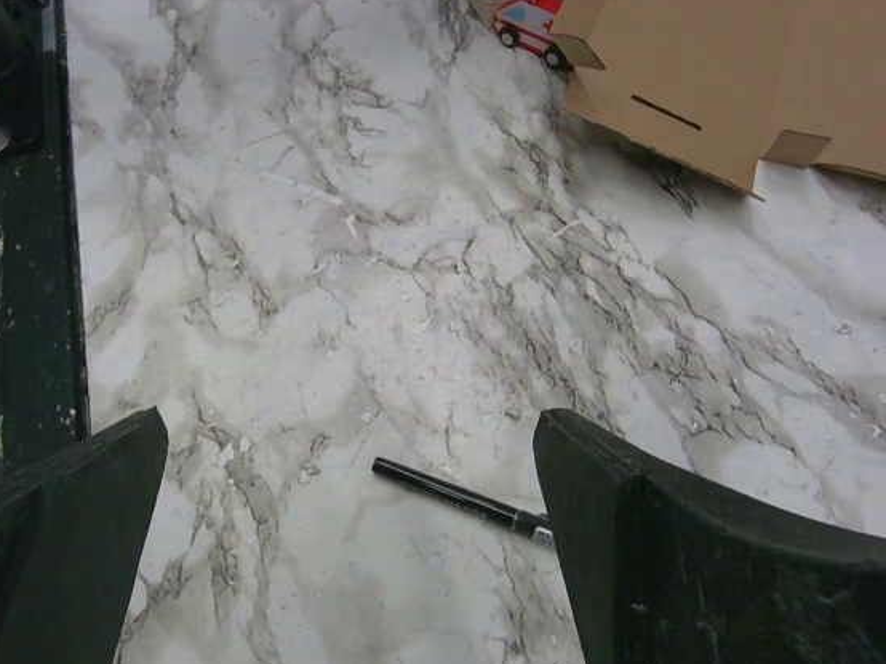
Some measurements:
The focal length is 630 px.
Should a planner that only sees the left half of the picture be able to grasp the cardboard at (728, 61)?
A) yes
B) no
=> B
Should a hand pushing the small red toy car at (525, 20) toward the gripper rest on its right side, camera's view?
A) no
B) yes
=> B
